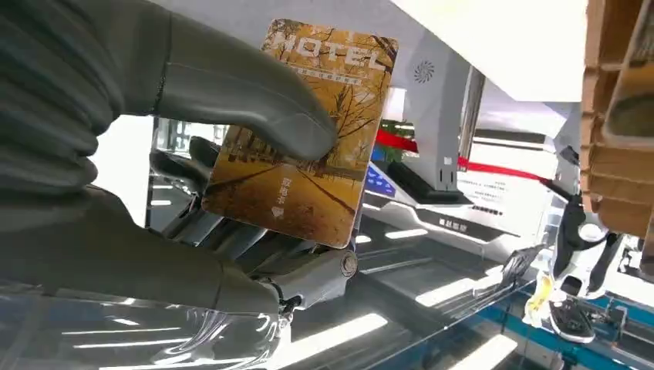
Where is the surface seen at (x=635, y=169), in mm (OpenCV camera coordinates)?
(146, -9, 157)

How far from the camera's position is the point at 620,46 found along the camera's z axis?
10.2 cm

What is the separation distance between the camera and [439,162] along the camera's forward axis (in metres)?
1.398

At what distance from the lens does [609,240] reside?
159.5 cm

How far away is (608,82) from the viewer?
4.64 inches

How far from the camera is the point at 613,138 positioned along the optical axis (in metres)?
0.081

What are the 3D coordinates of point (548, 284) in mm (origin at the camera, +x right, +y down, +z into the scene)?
(1214, 528, 1811)

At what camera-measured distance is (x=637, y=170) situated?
15.6 centimetres

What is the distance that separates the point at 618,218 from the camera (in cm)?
18.6

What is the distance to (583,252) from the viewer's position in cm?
155.5

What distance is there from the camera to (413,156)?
1474mm
